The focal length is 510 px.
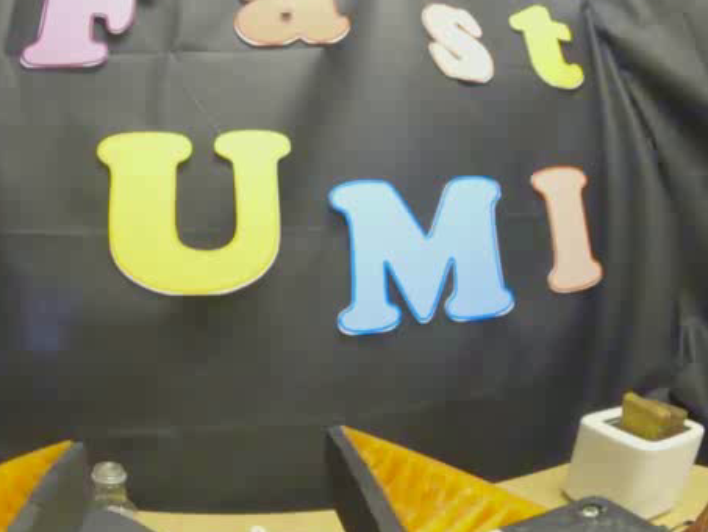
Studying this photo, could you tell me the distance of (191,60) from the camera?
0.892 m

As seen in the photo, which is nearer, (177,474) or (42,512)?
(42,512)

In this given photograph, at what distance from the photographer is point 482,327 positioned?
990 mm

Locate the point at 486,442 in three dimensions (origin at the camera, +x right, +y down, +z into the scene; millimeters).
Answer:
(300, 418, 973)

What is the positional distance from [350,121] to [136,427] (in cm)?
77.2

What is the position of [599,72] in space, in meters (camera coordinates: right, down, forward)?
(0.743, -0.562, 1.207)

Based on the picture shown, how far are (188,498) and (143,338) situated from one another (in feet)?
1.156

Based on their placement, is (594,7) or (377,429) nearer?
(377,429)

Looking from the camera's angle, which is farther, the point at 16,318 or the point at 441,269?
the point at 441,269

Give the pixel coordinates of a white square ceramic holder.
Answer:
[632, 463]

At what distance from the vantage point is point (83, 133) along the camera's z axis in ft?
2.612

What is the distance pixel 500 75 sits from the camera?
1122mm

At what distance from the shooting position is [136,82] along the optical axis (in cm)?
84.8

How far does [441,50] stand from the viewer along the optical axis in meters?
1.073

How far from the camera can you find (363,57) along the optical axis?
3.279ft

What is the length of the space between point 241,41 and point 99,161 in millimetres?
425

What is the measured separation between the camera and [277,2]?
0.974m

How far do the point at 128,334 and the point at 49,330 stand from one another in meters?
0.141
